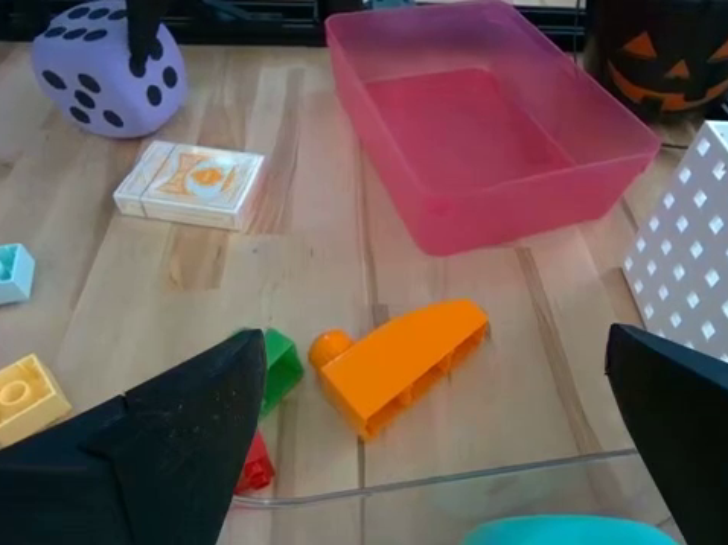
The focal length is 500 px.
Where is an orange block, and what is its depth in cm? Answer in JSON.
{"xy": [381, 372], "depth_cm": 26.4}
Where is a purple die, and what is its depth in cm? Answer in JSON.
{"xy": [121, 98], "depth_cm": 37.9}
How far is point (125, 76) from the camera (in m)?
0.370
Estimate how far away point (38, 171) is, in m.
0.388
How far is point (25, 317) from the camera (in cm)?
30.3
